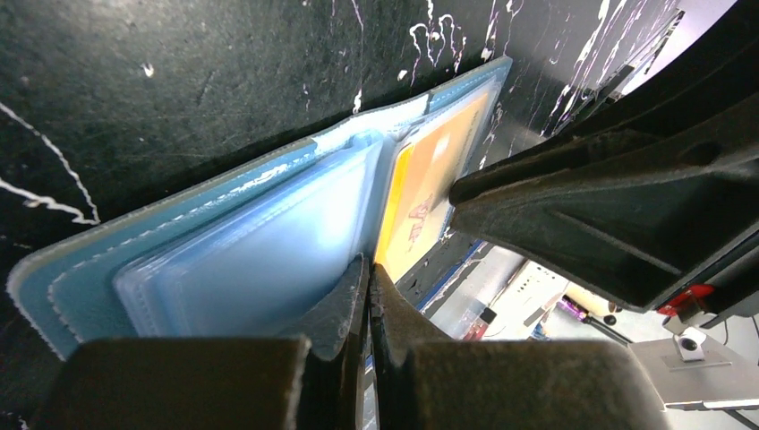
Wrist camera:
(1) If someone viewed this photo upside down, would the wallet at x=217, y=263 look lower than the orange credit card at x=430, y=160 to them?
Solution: no
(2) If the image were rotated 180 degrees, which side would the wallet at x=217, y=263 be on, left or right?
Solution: right
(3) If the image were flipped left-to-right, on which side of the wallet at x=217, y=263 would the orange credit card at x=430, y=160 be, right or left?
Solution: left
